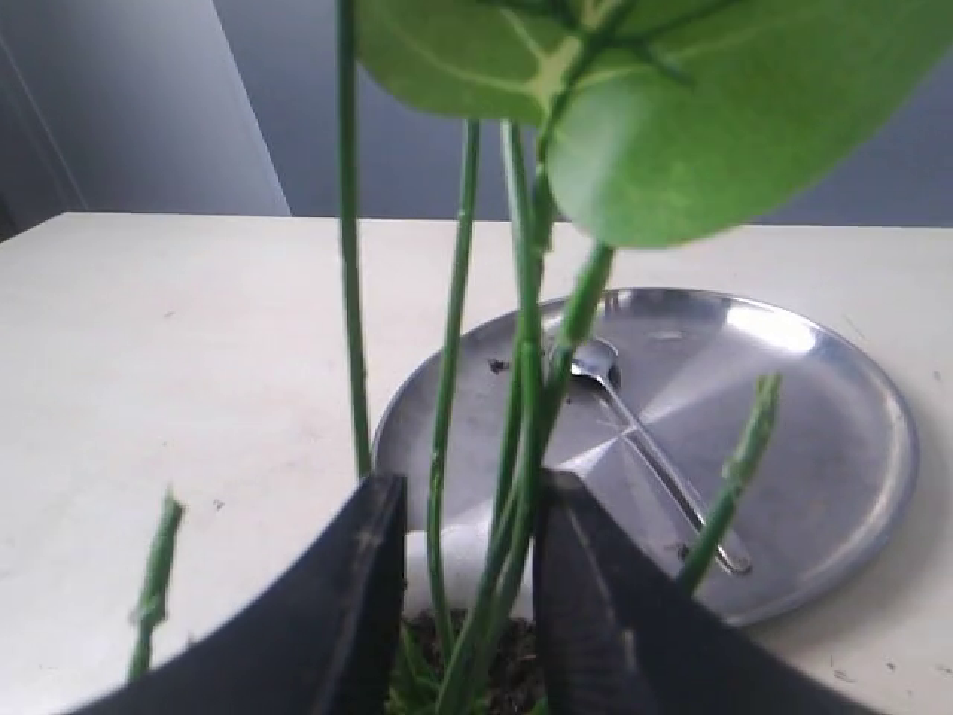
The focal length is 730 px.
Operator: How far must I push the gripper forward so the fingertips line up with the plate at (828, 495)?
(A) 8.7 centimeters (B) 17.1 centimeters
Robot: (B)
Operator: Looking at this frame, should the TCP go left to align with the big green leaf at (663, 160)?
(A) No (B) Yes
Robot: (A)
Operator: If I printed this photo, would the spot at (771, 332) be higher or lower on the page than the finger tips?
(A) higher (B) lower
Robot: (A)
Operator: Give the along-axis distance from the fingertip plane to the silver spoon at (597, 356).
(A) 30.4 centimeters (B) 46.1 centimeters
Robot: (A)
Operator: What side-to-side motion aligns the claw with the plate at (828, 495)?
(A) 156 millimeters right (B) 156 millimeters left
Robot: (A)
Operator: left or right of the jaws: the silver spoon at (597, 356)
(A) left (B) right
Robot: (B)
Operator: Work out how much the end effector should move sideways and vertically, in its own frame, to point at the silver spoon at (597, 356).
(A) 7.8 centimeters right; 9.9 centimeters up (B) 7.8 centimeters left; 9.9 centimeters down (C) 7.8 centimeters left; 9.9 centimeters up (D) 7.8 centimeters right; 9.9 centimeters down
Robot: (D)
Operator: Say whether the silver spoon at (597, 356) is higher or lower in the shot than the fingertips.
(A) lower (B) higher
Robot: (B)
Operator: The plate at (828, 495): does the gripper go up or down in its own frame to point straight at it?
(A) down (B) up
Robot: (A)
